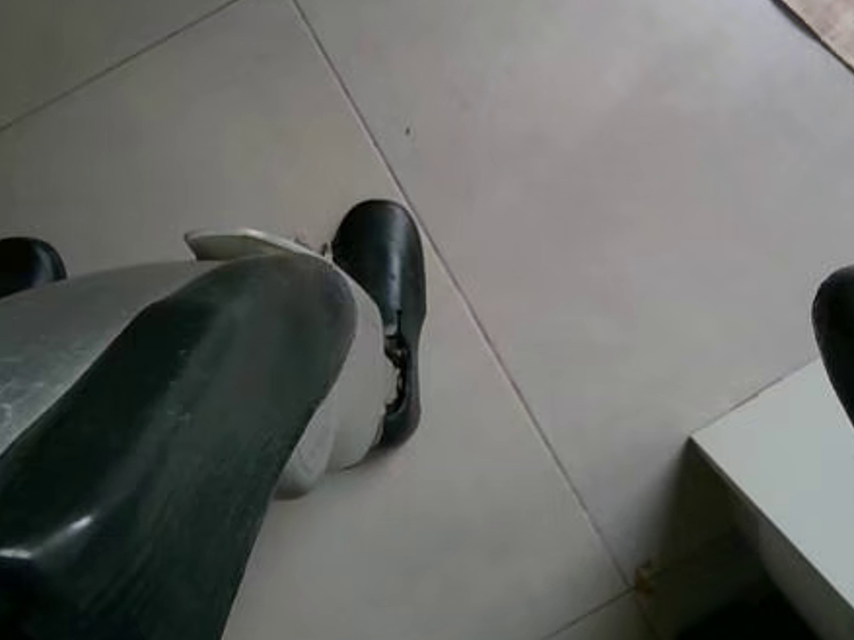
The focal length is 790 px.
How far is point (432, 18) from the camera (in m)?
0.665
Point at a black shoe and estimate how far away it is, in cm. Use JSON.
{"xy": [378, 248], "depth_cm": 62.3}
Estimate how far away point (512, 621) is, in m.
0.662
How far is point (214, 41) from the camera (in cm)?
65.9
